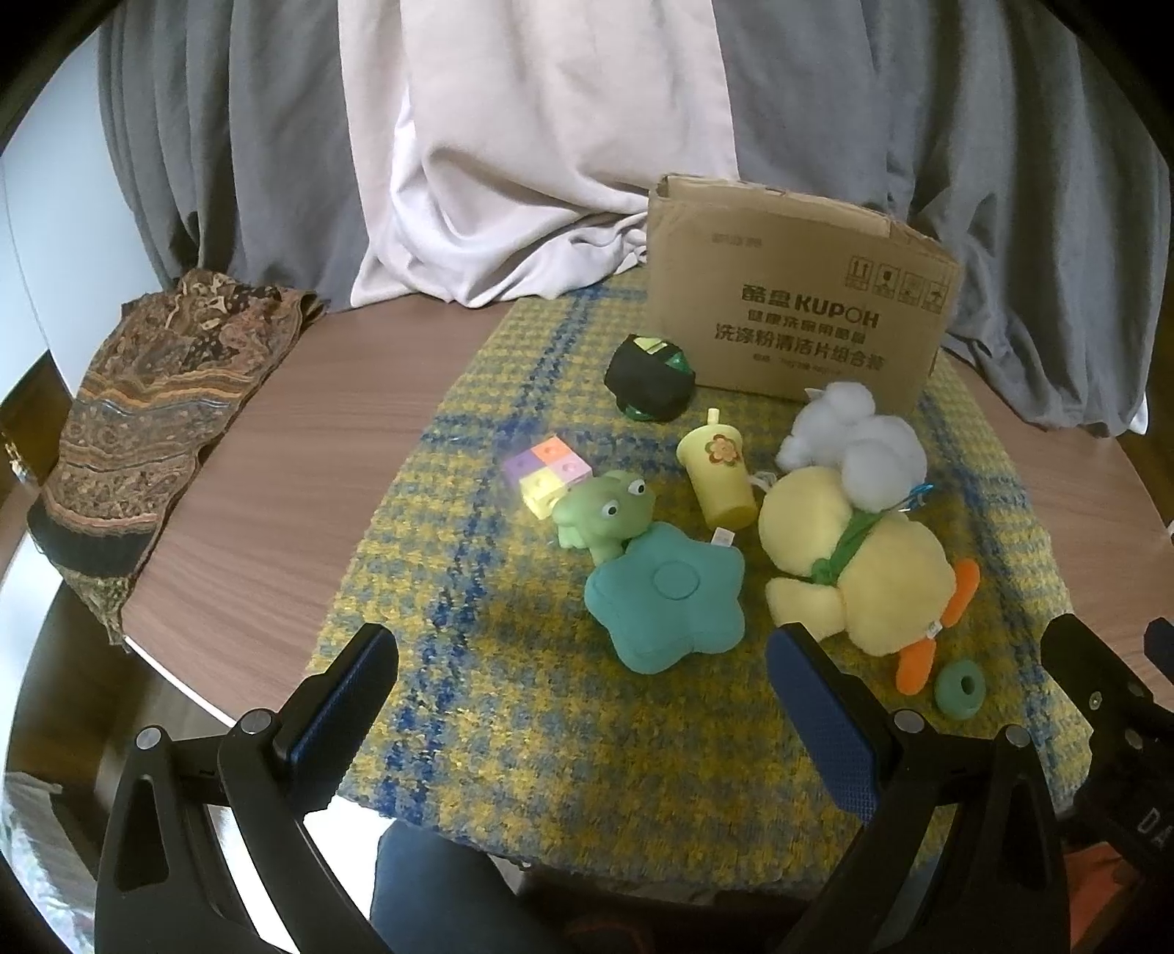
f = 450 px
the cardboard box near 780,293 / the patterned cloth near 515,740 distance: 12.4 inches
spatial distance the teal flower-shaped cushion near 666,601 to the yellow cup toy near 711,448: 3.9 inches
true length of the yellow cup toy: 2.5 inches
